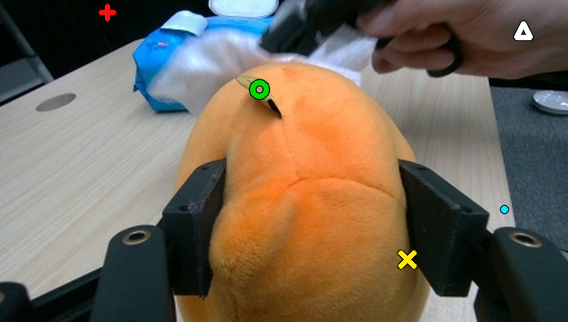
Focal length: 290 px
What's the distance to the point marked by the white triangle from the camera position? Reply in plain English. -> The depth is 0.163 m.
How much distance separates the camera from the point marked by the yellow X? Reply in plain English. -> 0.082 m or so.
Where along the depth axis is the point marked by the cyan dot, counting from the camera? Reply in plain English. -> Somewhere near 0.183 m.
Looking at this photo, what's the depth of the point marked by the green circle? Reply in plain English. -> The point marked by the green circle sits about 0.092 m away.
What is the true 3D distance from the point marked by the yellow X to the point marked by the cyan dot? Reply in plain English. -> ~0.145 m
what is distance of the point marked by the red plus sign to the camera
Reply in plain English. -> Depth: 1.263 m.
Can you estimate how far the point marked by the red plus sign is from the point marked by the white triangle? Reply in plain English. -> About 1.538 m, straight-line.
